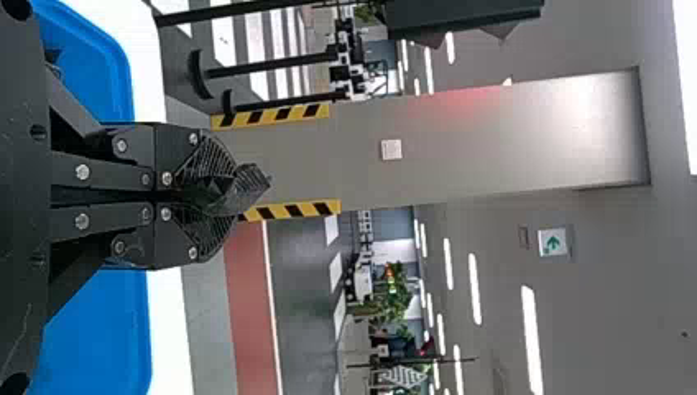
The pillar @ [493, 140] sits 221 centimeters from the camera.
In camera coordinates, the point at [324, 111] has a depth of 230 centimeters.
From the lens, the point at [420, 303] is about 1192 centimeters away.
